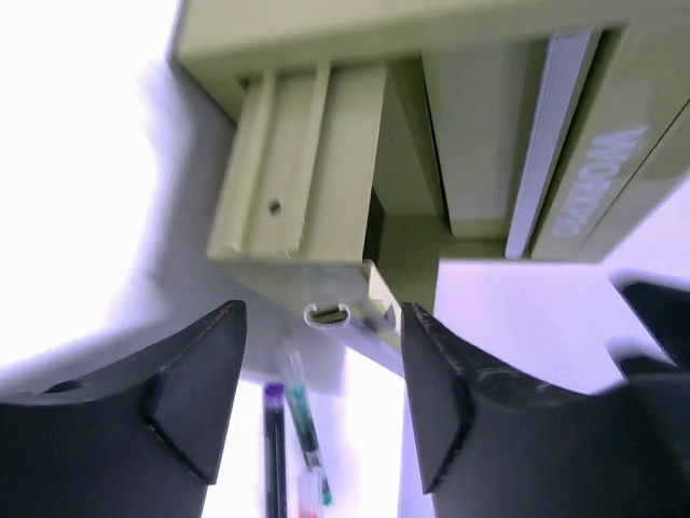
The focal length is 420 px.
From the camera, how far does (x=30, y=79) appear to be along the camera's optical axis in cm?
10.7

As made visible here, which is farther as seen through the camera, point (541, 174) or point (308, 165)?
point (541, 174)

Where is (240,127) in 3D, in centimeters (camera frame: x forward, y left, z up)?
(15.5, 3.5, 5.0)

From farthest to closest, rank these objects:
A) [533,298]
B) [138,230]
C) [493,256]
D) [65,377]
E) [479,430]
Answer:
[533,298], [493,256], [138,230], [65,377], [479,430]

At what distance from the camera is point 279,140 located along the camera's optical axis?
0.478 ft

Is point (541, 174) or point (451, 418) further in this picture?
point (541, 174)

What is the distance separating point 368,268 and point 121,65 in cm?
10.2

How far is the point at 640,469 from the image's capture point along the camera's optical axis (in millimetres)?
41

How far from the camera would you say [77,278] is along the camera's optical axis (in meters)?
0.120

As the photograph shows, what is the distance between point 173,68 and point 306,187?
0.247 ft

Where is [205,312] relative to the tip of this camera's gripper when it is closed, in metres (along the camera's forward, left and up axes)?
(0.027, 0.050, -0.004)

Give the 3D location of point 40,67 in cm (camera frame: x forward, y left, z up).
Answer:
(10.9, 7.8, 5.1)

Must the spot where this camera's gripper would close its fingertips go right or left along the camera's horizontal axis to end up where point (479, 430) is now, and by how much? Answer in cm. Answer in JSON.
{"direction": "right", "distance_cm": 3.1}

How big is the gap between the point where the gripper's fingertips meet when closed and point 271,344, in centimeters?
9.3

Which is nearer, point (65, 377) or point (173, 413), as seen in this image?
point (173, 413)

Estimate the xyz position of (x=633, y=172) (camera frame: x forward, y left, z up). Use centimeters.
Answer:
(19.9, -14.1, 4.3)

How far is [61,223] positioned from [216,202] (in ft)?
0.242

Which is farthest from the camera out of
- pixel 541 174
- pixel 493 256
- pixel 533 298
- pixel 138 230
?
pixel 533 298

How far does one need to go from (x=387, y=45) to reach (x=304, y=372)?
0.665 ft

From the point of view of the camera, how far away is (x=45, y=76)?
111mm

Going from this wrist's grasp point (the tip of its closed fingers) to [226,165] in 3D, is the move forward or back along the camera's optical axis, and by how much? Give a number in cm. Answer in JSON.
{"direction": "forward", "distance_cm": 4.2}

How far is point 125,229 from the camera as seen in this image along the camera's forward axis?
0.449 ft

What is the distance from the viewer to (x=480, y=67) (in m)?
0.159

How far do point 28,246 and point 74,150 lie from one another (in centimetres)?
3.1

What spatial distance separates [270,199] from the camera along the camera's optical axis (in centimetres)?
13.9

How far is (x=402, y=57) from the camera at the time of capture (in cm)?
14.9

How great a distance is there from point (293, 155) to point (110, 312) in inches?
3.02
